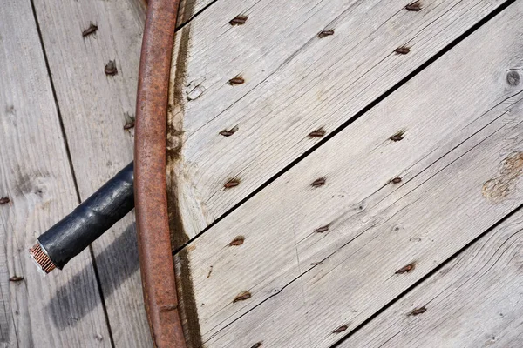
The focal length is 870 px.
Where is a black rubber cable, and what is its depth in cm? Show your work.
Pixel: (86, 222)
Endpoints: (38, 264), (133, 178)
Size in the image = sqrt((133 - 38)**2 + (264 - 178)**2) = 128 px
True size ~ 12.9 cm
Depth = focal length * true size / size in the image = 870 * 12.9 / 128 = 87.7 cm
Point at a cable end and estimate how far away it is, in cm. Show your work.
Pixel: (41, 257)
Endpoints: (33, 245), (50, 271)
Size in the image = sqrt((50 - 33)**2 + (271 - 245)**2) = 31 px
True size ~ 3.1 cm
Depth = focal length * true size / size in the image = 870 * 3.1 / 31 = 87.0 cm
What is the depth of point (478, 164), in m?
0.89
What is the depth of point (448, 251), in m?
0.90
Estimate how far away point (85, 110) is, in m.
1.05
